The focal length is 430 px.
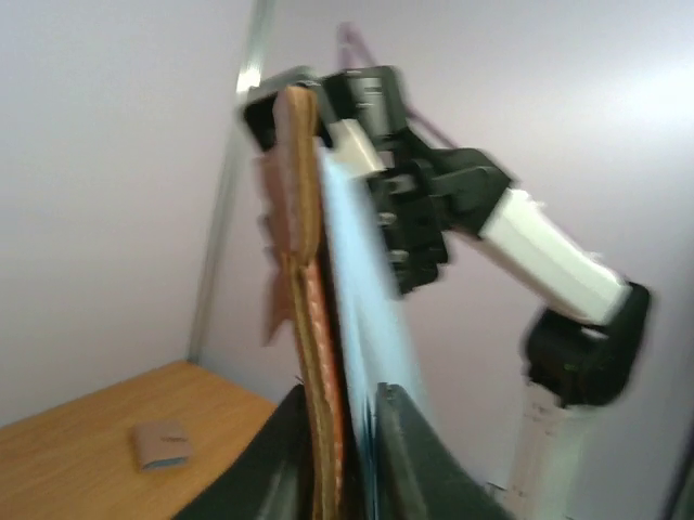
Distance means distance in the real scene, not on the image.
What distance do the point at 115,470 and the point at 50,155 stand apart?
19.30 inches

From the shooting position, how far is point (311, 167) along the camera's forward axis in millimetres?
73

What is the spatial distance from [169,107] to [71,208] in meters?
0.27

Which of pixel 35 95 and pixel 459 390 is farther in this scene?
pixel 459 390

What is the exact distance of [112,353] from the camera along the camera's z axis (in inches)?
33.36

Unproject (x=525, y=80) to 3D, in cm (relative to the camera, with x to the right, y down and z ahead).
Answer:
(32.2, -31.3, 74.7)

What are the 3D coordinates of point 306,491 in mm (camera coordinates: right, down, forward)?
(-6, 37, 67)

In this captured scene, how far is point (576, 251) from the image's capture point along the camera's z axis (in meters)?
0.39

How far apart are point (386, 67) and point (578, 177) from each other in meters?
0.57

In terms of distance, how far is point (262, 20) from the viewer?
36.64 inches

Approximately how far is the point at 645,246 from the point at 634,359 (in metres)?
0.38

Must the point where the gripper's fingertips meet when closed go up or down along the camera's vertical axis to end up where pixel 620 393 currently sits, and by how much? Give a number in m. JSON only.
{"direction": "down", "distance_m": 0.103}

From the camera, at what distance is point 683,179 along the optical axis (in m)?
0.67

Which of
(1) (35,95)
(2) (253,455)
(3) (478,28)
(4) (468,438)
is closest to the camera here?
(2) (253,455)

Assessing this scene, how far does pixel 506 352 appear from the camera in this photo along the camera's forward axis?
80.1 centimetres

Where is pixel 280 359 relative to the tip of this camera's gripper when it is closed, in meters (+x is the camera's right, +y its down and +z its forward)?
(-0.147, 0.202, 0.886)

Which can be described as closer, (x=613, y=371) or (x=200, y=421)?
(x=613, y=371)

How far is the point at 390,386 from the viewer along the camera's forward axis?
0.09 metres

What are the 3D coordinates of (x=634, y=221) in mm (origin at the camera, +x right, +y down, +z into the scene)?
(488, -60, 705)

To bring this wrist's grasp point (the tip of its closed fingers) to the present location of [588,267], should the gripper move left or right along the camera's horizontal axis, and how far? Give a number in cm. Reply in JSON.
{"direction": "right", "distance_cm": 22.8}

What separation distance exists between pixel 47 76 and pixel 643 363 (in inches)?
40.89

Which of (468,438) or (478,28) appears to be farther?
(468,438)

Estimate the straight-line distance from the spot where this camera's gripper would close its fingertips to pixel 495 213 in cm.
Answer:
27.9

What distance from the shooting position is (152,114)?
2.560ft

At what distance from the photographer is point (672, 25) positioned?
66.0 centimetres

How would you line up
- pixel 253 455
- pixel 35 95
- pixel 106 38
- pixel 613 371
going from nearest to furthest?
1. pixel 253 455
2. pixel 613 371
3. pixel 35 95
4. pixel 106 38

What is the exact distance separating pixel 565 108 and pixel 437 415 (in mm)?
623
